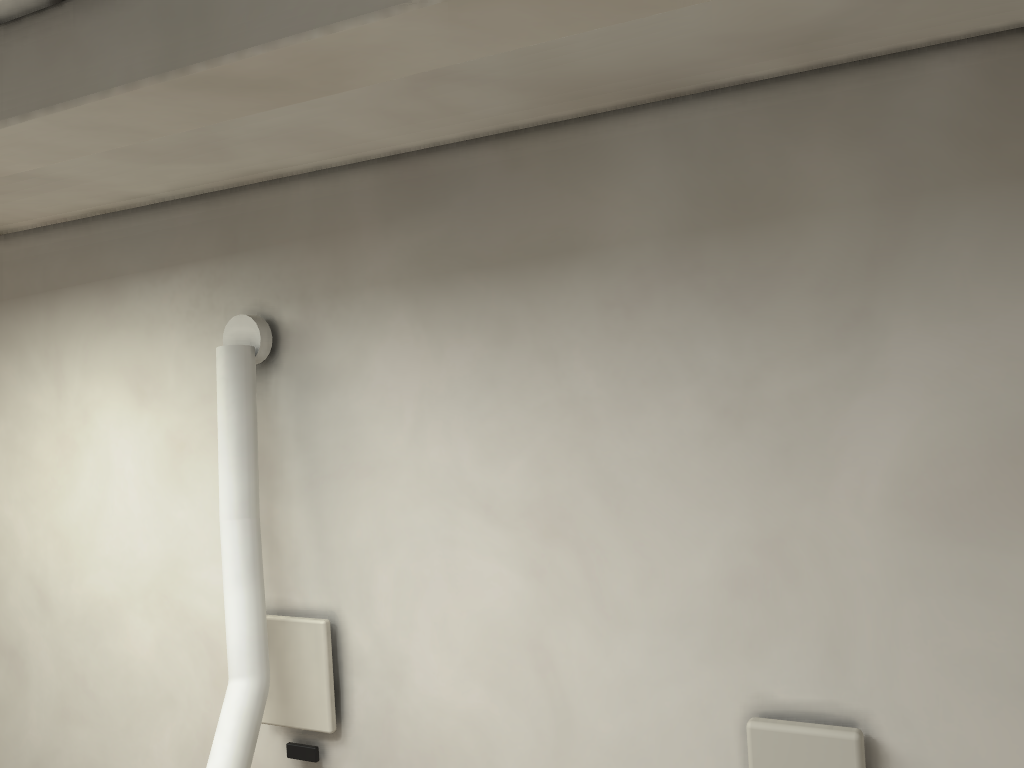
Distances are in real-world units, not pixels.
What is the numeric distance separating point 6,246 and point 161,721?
1.415 meters

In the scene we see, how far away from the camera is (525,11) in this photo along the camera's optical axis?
100.5 cm

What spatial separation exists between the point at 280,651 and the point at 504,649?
0.580 metres

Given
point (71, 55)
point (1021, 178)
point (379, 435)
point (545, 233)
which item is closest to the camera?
point (71, 55)

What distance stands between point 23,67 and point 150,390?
134.2 centimetres

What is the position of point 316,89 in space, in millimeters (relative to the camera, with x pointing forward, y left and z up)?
(1217, 249, 375)

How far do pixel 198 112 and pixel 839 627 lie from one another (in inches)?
53.09

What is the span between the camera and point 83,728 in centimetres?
265.3

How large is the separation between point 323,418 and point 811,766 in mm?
1262

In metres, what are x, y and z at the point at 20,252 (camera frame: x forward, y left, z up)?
(2.732, 1.405, 0.376)

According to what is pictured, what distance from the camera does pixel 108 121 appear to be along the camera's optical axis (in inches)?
51.10

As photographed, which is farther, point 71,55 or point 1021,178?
point 1021,178

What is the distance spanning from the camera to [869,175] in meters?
1.659

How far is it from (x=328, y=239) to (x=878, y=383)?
1.243 m

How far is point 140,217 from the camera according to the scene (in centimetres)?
250.1

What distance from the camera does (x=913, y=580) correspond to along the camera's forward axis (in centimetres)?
164.2

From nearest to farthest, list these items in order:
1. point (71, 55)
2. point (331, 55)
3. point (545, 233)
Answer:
point (331, 55), point (71, 55), point (545, 233)

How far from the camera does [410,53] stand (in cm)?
110.9

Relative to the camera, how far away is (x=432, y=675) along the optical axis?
2.108 meters

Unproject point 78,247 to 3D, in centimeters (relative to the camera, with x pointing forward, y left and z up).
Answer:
(261.6, 118.7, 37.4)

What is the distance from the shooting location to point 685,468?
5.992ft

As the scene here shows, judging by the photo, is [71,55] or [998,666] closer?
[71,55]

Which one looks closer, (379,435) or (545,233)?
(545,233)
